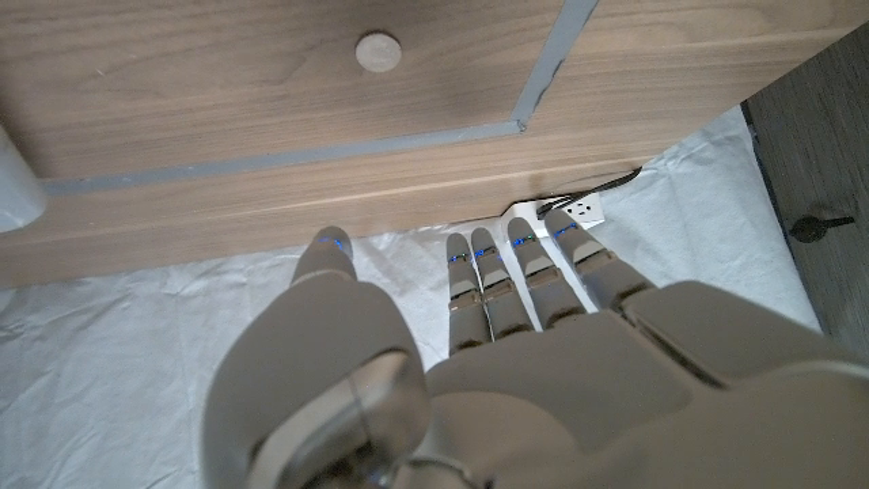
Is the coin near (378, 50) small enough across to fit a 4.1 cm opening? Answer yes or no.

Yes.

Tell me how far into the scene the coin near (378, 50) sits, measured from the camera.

15.8 cm.

